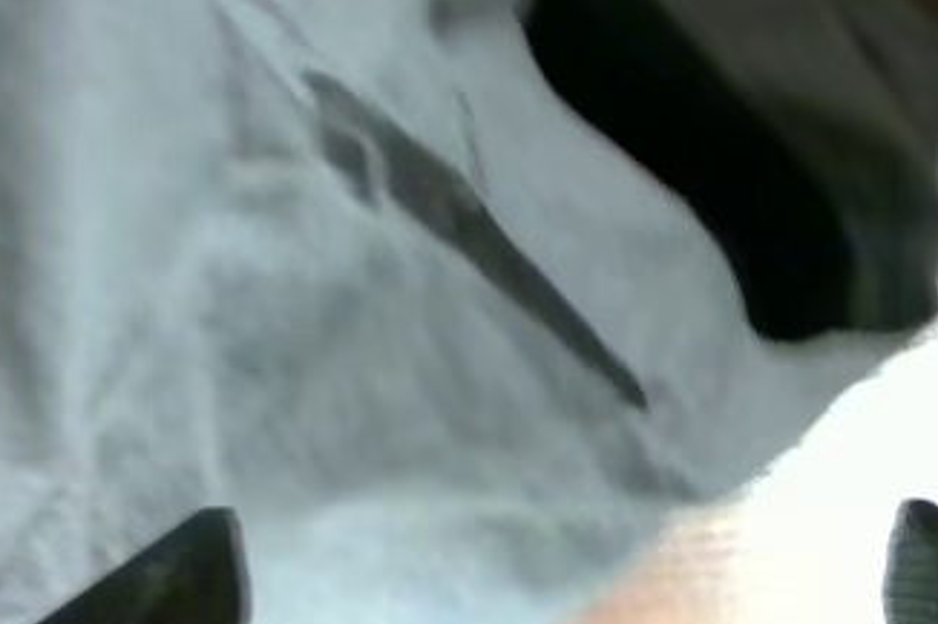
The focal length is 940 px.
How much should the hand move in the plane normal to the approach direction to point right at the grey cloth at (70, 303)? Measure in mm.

The in-plane displacement from the gripper axis to the grey cloth at (70, 303) amounts to 137 mm left and 54 mm down.

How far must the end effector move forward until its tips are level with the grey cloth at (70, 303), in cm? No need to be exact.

It's 16 cm.

